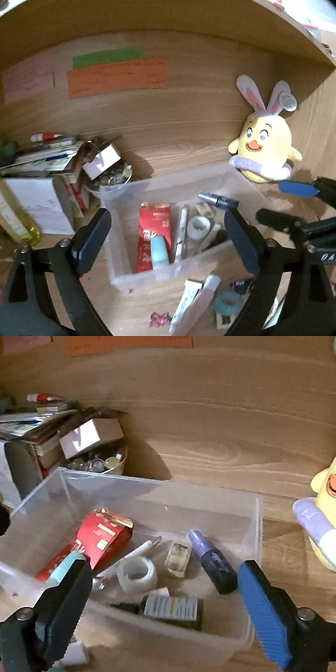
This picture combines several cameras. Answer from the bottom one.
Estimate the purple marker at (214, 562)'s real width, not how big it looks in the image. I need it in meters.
0.025 m

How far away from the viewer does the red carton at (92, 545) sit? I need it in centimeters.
27.4 cm

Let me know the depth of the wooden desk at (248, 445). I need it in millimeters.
327 mm

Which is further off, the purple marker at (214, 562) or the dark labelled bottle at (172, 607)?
the purple marker

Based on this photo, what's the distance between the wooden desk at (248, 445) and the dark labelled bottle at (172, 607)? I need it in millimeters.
243 mm

